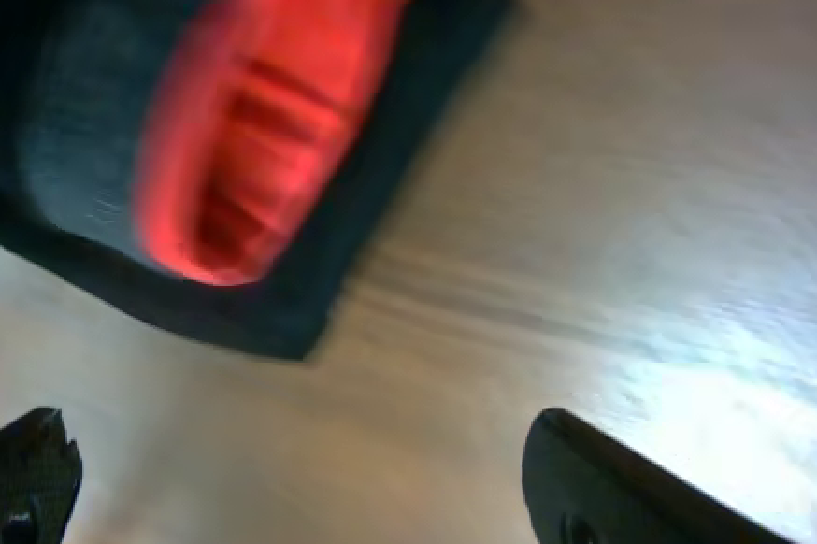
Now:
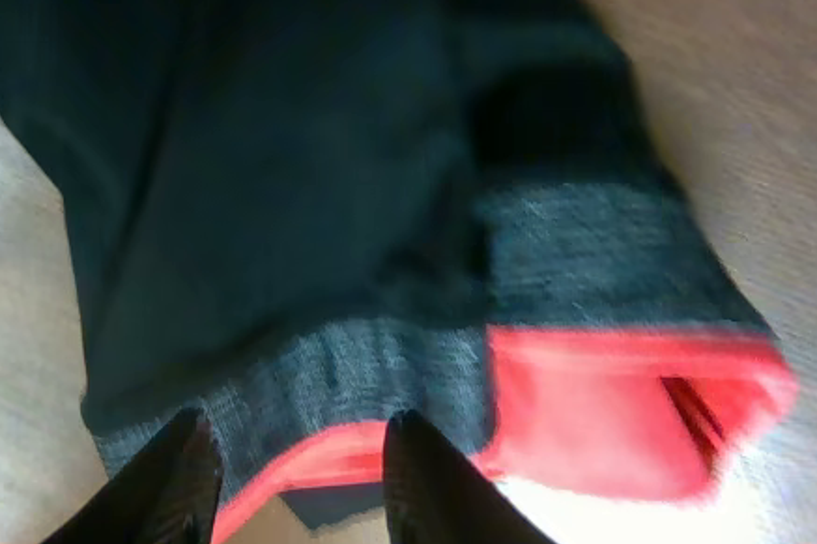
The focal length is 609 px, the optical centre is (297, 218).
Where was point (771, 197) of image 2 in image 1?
[573, 132]
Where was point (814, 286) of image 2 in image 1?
[641, 214]
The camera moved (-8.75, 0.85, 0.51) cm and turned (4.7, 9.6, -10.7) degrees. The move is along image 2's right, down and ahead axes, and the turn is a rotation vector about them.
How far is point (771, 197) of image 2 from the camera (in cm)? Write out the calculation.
In image 1: (573, 132)
Lens distortion: small
Corrected for the turn = (573, 132) rotated by (-4.7, -9.6, 10.7) degrees = (463, 226)
Parallax in x = 463 - 771 = -308 px
Pixels from centre = 463 - 297 = 166 px
Depth = (focal length × move right - pixels from centre × move ahead) / parallax = (609 × (-8.75) - 166 × 0.51) / (-308) = (-5328.75 - 84.66) / (-308) = -5413.41 / (-308) = 17.6 cm
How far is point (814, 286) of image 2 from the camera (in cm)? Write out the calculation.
In image 1: (641, 214)
Lens distortion: small
Corrected for the turn = (641, 214) rotated by (-4.7, -9.6, 10.7) degrees = (510, 313)
Parallax in x = 510 - 814 = -304 px
Pixels from centre = 510 - 297 = 213 px
Depth = (focal length × move right - pixels from centre × move ahead) / parallax = (609 × (-8.75) - 213 × 0.51) / (-304) = (-5328.75 - 108.63) / (-304) = -5437.38 / (-304) = 17.9 cm
